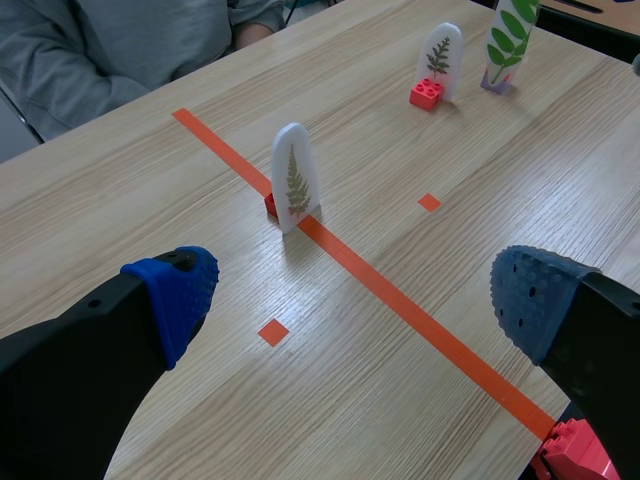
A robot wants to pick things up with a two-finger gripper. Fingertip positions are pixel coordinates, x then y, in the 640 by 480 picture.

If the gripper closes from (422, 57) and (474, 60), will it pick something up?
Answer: No

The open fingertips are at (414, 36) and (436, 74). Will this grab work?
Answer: No

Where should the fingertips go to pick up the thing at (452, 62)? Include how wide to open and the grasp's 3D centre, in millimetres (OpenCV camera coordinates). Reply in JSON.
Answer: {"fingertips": [[418, 46], [468, 52]], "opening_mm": 61, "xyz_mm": [148, -246, 482]}

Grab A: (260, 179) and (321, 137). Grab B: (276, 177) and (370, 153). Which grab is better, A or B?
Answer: A

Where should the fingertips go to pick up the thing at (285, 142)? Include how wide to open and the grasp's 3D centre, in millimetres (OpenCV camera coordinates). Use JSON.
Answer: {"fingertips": [[254, 172], [327, 143]], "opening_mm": 71, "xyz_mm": [-28, -79, 346]}

